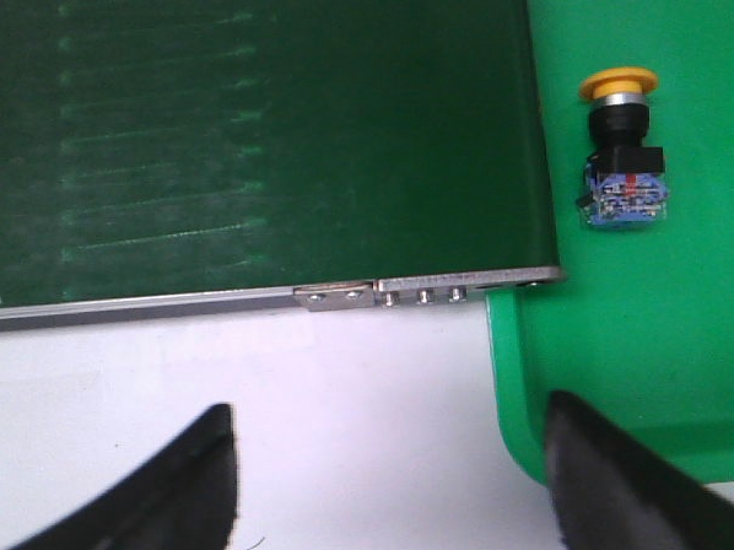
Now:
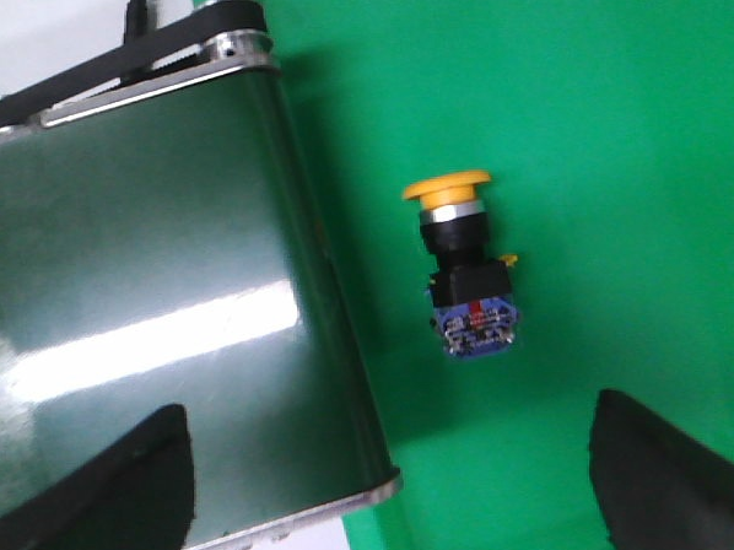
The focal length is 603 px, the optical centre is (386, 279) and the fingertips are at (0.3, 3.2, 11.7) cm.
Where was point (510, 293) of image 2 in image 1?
[663, 173]
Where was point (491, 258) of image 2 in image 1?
[647, 147]
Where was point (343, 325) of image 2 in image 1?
[540, 141]
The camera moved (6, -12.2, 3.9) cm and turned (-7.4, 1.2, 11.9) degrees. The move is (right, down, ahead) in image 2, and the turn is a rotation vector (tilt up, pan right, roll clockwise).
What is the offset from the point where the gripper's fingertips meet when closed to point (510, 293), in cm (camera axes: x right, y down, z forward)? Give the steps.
Match in image 1: (663, 173)
Lens distortion: small
Corrected for the turn = (663, 173) rotated by (7.4, -1.2, -11.9) degrees = (621, 36)
Shift in y = 36 − 293 = -257 px
Pixels from centre = 36 − 279 = -243 px
Depth = (focal length × move down − pixels from centre × move ahead) ÷ shift = (603 × (-12.2) − (-243) × 3.9) ÷ (-257) = (-7356.6 − (-947.7)) ÷ (-257) = -6408.9 ÷ (-257) = 24.9 cm
Right of the camera = (x − centre x) × depth ÷ focal length = (510 − 386) × 24.9 ÷ 603 = 5.1 cm
Down from the camera = (y − centre y) × depth ÷ focal length = (293 − 279) × 24.9 ÷ 603 = 0.6 cm
Offset = (right, down, depth) − fingertips = (5.1, 0.6, 24.9) − (0.3, 3.2, 11.7) = (4.8, -2.6, 13.2) cm
Between the fingers? no
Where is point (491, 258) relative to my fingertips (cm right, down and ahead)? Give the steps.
Match in image 1: (647, 147)
Lens distortion: small
Corrected for the turn = (647, 147) rotated by (7.4, -1.2, -11.9) degrees = (601, 12)
Shift in y = 12 − 258 = -246 px
Pixels from centre = 12 − 279 = -267 px
Depth = (focal length × move down − pixels from centre × move ahead) ÷ shift = (603 × (-12.2) − (-267) × 3.9) ÷ (-246) = (-7356.6 − (-1041.3)) ÷ (-246) = -6315.3 ÷ (-246) = 25.7 cm
Right of the camera = (x − centre x) × depth ÷ focal length = (491 − 386) × 25.7 ÷ 603 = 4.5 cm
Down from the camera = (y − centre y) × depth ÷ focal length = (258 − 279) × 25.7 ÷ 603 = -0.9 cm
Offset = (right, down, depth) − fingertips = (4.5, -0.9, 25.7) − (0.3, 3.2, 11.7) = (4.2, -4.1, 14.0) cm
Between the fingers? no
